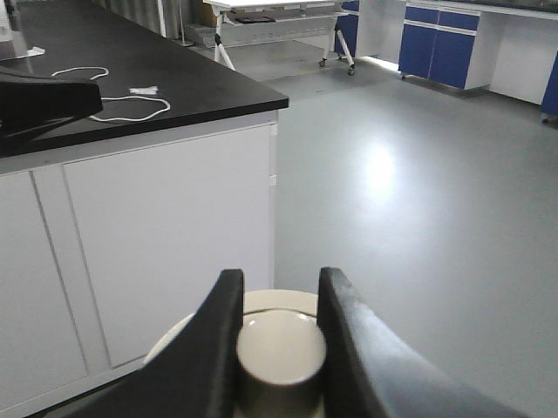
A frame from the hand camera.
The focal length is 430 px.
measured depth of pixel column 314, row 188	7.6 ft.
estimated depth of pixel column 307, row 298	0.5 ft.
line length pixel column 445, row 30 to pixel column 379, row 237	8.4 ft.
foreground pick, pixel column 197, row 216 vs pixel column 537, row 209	Pixel column 197, row 216.
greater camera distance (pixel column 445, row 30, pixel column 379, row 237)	Pixel column 445, row 30.
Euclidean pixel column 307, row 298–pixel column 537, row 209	7.7 ft.
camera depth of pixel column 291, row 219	6.6 ft.
